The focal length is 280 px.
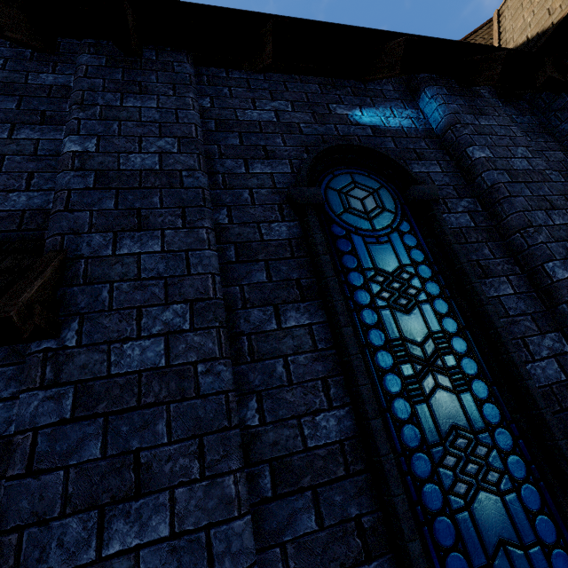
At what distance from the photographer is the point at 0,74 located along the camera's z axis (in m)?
2.60

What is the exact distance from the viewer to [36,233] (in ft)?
6.49

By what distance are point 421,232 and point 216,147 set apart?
2.11 m

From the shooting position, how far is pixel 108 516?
1.24 metres

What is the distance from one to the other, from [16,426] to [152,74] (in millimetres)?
2947

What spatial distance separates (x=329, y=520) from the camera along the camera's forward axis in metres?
1.56

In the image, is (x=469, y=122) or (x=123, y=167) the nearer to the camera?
(x=123, y=167)

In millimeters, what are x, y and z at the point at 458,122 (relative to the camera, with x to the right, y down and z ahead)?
(2038, -1893, 3318)

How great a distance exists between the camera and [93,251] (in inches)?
69.9

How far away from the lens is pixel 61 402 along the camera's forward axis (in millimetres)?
1395

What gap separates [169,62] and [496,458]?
4.30 meters

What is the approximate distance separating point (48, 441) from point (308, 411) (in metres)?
1.33

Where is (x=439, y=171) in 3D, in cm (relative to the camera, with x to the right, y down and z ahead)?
(174, -125, 317)

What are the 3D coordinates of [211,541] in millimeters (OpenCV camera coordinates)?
(-322, 1149, 1266)

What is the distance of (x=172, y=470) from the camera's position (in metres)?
1.35

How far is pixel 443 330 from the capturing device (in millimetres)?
2271

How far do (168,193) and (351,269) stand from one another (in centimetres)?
154

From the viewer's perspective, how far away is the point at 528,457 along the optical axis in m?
1.94

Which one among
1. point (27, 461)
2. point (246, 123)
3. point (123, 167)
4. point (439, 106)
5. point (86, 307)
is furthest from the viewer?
point (439, 106)

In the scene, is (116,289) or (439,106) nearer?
(116,289)

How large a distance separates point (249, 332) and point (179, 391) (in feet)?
1.95

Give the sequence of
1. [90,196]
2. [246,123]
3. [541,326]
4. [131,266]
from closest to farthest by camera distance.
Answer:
1. [131,266]
2. [90,196]
3. [541,326]
4. [246,123]
